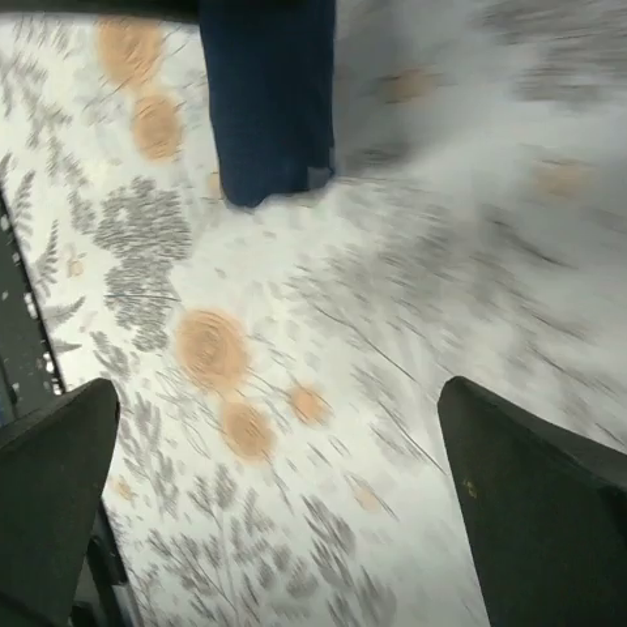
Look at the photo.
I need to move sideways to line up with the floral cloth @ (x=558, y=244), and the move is 9.5 centimetres to the right.
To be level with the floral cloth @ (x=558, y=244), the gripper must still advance 6.1 centimetres.
